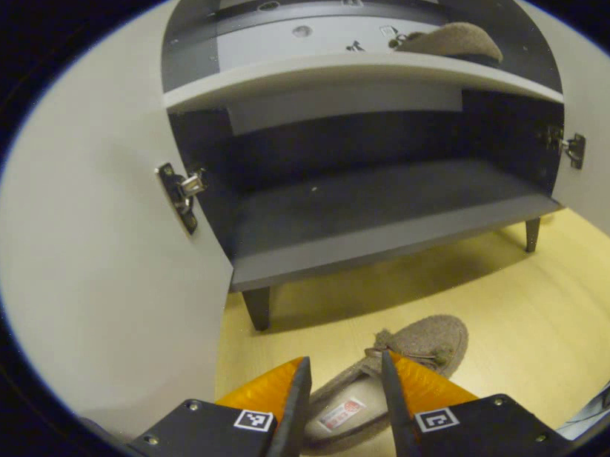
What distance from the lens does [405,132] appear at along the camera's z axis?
381 millimetres

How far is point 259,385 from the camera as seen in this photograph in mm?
91

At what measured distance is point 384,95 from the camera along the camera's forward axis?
339mm

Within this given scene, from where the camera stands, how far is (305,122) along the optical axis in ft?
1.18

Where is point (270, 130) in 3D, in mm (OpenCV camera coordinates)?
(-61, -185, 364)

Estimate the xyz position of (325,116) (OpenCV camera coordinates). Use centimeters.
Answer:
(2.8, -21.4, 35.7)

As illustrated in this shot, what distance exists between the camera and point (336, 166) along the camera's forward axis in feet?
1.34

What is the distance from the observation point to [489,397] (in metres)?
0.05

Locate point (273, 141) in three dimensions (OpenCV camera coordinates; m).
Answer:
(-0.056, -0.167, 0.375)

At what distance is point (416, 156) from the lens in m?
0.41

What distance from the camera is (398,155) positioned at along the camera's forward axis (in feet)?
1.33

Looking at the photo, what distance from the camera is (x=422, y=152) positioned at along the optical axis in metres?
0.41
